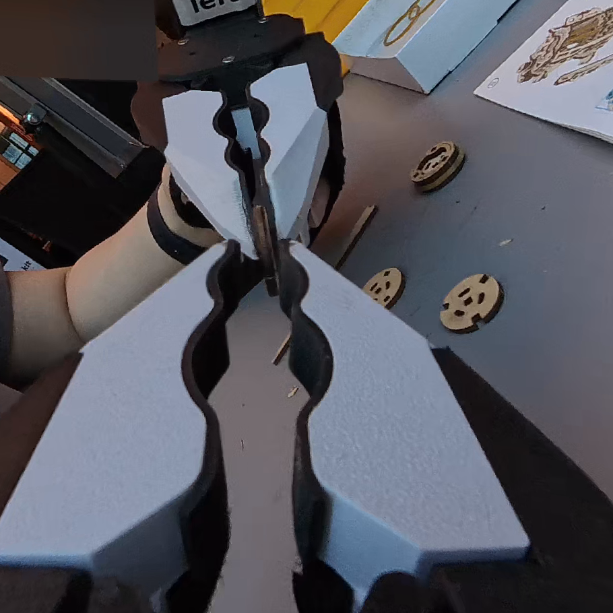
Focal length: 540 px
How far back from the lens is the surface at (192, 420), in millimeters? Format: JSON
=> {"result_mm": 81}
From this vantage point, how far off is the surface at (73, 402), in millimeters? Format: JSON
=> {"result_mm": 83}
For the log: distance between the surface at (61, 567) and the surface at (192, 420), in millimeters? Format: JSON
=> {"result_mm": 26}
